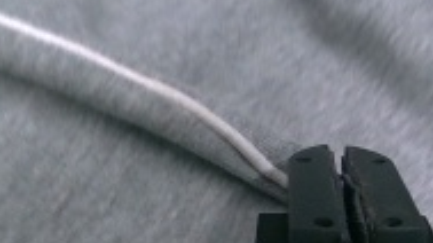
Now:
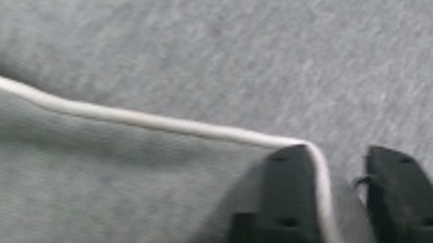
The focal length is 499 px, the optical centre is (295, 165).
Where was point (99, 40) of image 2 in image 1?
[412, 23]
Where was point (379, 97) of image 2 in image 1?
out of view
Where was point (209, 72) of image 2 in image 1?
out of view
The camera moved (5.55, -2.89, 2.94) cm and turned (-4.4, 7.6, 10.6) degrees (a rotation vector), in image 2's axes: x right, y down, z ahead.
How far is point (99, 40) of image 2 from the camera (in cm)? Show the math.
Same point in image 1: (412, 23)
Lens distortion: small
Without the rotation = (412, 23) rotated by (4.4, -7.6, -10.6) degrees = (315, -30)
Parallax in x = 315 - 99 = 216 px
Pixels from centre = 315 - 295 = 20 px
Depth = (focal length · move right - pixels from centre · move ahead) / parallax = (499 · 5.55 - 20 · 2.94) / 216 = (2769.45 - 58.8) / 216 = 2710.65 / 216 = 12.5 cm
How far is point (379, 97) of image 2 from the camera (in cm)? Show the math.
Same point in image 1: out of view, so can't triangulate
Depth by eye ≈ 14.4 cm
